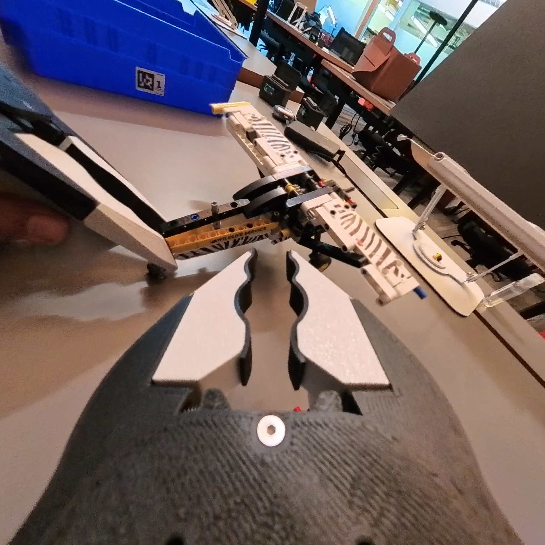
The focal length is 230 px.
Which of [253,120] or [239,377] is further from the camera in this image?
[253,120]

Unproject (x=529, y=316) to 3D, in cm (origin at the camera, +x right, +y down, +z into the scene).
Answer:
(160.8, 27.3, 143.2)

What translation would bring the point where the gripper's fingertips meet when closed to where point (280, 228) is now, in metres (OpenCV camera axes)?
(0.007, -0.025, 0.050)

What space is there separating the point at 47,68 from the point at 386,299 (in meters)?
0.472

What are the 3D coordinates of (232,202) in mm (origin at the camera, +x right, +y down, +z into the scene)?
(-32, -56, 183)

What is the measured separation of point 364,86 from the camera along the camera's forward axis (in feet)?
6.114

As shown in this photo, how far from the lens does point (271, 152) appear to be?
216 millimetres

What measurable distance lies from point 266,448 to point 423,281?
0.433 meters

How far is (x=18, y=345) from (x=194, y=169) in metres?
0.260

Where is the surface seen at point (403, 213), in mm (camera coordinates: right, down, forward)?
(320, -144, 557)

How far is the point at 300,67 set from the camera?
2.797 metres

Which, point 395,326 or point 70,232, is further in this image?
point 395,326

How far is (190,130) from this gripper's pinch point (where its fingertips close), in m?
0.332

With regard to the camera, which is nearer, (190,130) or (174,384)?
(174,384)

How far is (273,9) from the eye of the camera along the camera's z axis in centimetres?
391.6

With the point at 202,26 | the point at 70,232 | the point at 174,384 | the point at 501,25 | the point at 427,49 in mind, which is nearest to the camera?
the point at 174,384

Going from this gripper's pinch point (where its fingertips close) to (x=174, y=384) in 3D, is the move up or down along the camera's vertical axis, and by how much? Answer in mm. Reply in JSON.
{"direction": "down", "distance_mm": 45}

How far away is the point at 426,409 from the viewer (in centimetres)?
5.7

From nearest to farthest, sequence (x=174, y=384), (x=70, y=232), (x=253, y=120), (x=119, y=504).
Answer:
(x=119, y=504)
(x=174, y=384)
(x=70, y=232)
(x=253, y=120)

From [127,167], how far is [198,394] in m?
0.288

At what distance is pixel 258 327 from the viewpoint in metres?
0.207

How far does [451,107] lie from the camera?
13.72 inches

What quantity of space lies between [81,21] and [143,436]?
44.1cm

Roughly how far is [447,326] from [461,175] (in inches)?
8.51

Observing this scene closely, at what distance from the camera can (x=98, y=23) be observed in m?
0.275

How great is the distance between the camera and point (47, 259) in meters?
0.169

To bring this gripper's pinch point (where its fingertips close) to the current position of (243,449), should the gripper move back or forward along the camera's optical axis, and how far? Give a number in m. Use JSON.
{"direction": "back", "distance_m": 0.106}
